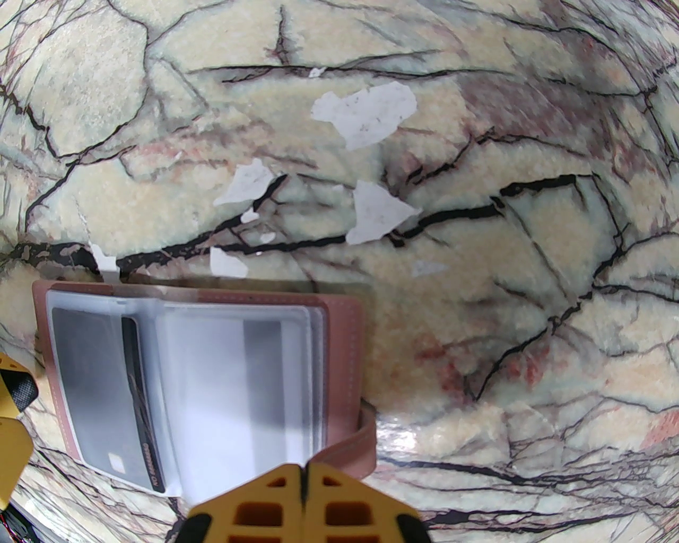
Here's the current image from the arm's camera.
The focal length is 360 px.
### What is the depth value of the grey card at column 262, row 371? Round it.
Around 12 cm

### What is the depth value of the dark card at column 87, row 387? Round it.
Around 14 cm

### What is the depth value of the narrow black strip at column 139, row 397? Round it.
Around 13 cm

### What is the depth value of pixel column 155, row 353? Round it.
Around 13 cm

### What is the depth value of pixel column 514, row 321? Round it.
Around 12 cm

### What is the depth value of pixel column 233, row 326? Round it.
Around 12 cm

